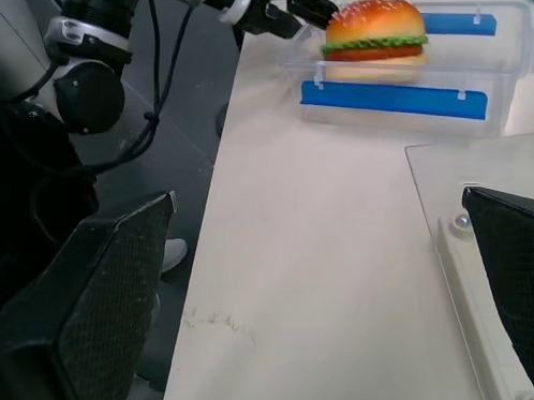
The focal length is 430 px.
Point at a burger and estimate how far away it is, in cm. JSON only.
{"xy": [376, 30], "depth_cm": 35.8}
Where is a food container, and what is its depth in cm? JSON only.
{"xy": [379, 100], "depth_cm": 34.3}
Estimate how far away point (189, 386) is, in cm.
22.9
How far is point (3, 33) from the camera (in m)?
0.31
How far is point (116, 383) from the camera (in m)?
0.07
